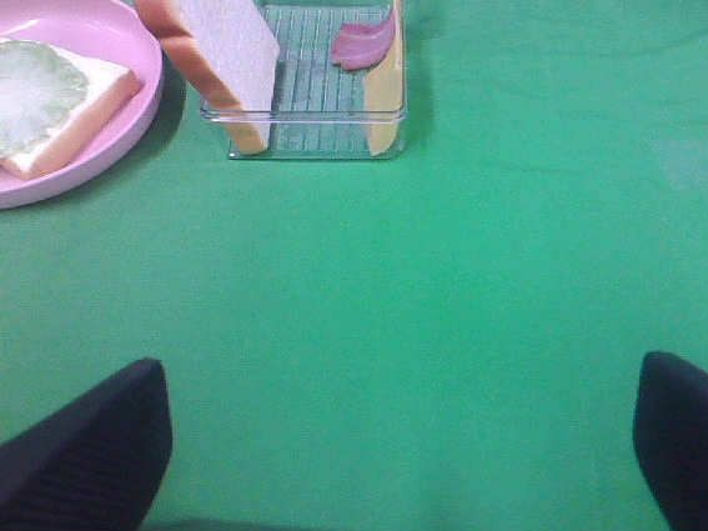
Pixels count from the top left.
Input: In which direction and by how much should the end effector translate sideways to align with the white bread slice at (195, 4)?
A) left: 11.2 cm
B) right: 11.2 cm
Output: A
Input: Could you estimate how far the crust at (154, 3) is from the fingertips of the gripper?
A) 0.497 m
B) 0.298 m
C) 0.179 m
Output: B
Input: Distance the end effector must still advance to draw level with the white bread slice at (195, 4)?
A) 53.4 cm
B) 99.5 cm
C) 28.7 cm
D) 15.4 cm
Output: C
